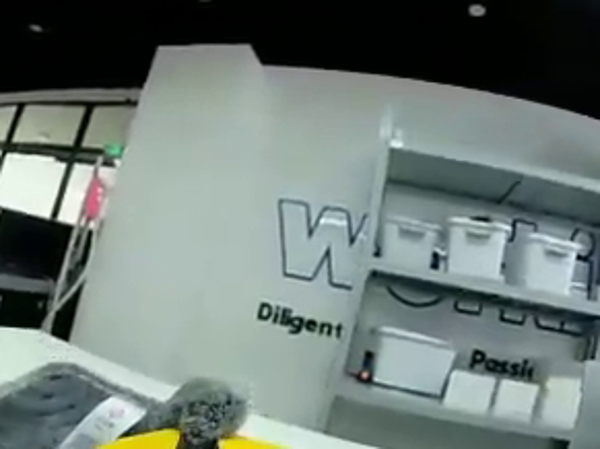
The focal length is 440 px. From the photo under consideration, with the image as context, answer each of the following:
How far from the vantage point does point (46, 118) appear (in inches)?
150.74

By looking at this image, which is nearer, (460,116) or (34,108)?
(460,116)

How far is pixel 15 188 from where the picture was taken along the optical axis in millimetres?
3701

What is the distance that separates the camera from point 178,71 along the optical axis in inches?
112.92

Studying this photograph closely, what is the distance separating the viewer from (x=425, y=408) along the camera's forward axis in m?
1.775

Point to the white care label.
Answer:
(110, 421)

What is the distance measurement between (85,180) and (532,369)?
12.480ft

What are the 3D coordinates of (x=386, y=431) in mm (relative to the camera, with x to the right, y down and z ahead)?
(540, 1128, 2223)

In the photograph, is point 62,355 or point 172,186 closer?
point 62,355

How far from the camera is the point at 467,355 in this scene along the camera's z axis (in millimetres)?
2333

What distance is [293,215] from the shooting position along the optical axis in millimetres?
2676

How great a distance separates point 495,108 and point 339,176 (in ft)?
3.948

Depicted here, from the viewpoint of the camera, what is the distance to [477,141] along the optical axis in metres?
2.625

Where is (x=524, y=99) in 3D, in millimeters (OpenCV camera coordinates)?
(1614, -837, 2671)

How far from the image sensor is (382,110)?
9.071 feet

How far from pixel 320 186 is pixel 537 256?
1.379 metres

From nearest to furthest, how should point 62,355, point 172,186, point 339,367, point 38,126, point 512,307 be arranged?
point 62,355
point 339,367
point 512,307
point 172,186
point 38,126

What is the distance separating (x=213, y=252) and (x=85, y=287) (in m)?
0.889
